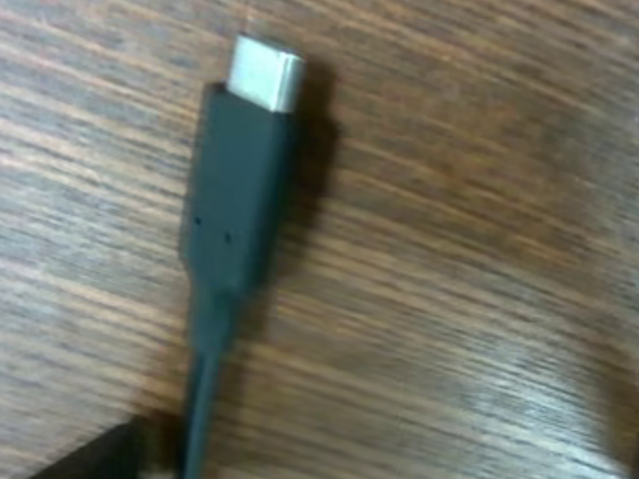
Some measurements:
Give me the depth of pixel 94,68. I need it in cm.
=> About 7.4 cm.
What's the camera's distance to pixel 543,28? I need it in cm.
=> About 6.5 cm.
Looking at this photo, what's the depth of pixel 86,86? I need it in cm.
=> About 7.5 cm.
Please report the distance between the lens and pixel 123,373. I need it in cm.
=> About 9.4 cm.
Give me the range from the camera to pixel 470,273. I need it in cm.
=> About 8.0 cm.
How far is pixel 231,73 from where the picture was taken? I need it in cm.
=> About 7.1 cm.
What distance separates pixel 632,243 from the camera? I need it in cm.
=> About 7.5 cm.
